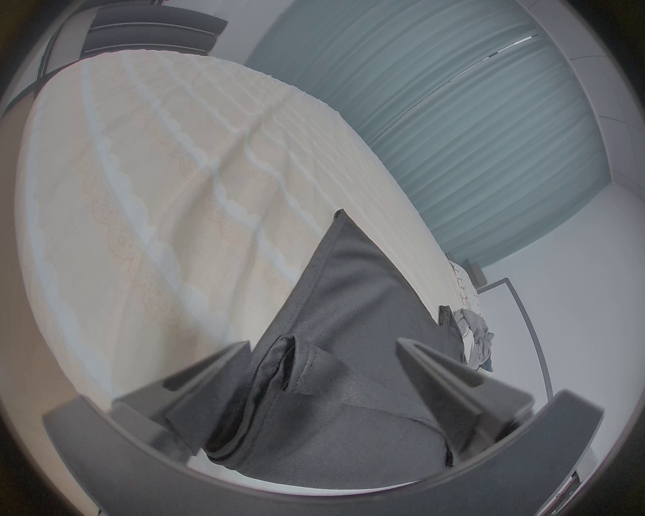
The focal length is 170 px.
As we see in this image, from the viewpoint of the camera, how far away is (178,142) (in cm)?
11.9

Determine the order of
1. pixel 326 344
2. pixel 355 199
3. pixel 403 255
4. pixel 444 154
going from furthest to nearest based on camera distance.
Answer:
1. pixel 444 154
2. pixel 403 255
3. pixel 355 199
4. pixel 326 344

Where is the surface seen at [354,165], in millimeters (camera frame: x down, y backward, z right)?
(-276, -479, 97)

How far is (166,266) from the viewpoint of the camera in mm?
84

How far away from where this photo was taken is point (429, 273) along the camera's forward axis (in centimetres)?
54.2

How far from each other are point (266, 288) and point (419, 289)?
384 mm

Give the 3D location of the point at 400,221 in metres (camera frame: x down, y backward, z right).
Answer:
(-0.122, -0.551, 0.266)

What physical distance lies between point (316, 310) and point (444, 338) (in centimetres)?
43.2

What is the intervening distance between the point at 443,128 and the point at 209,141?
1.671 meters

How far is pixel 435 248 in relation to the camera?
0.969 m

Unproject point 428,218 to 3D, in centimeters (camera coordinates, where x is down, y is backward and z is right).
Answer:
(-37.1, -147.2, 100.4)

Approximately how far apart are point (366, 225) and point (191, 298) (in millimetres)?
297

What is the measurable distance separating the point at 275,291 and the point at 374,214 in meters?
0.321

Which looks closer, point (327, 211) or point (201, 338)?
point (201, 338)

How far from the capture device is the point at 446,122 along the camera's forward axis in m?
0.974

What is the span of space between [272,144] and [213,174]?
0.141 metres

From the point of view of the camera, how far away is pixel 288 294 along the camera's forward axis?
0.477 ft

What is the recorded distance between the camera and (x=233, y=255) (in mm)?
123

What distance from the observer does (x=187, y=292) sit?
91 millimetres

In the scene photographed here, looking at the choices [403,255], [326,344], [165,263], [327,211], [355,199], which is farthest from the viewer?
[403,255]

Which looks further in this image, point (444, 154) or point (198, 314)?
point (444, 154)

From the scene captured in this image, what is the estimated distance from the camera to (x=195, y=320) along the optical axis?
0.288 feet
